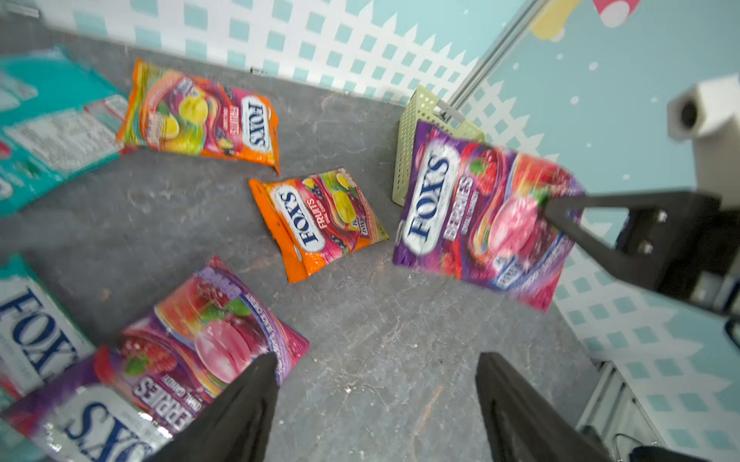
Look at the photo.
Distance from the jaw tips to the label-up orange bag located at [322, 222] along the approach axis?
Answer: Approx. 0.255 m.
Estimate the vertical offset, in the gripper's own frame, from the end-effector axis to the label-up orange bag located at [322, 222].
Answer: Go 0.070 m down.
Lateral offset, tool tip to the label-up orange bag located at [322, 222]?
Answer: It comes to 0.070 m to the left.
